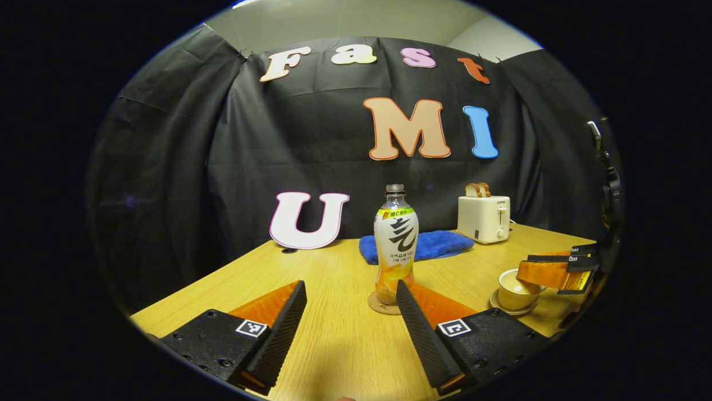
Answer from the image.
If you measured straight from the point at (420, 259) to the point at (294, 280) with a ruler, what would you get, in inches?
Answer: 12.2in
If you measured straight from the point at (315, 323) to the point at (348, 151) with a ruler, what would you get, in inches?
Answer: 26.1in
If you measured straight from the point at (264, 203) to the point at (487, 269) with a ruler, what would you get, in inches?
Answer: 31.2in
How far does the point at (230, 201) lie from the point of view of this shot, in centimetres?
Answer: 61.9cm
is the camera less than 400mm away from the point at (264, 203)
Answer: no
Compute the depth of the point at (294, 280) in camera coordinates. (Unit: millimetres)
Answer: 342mm
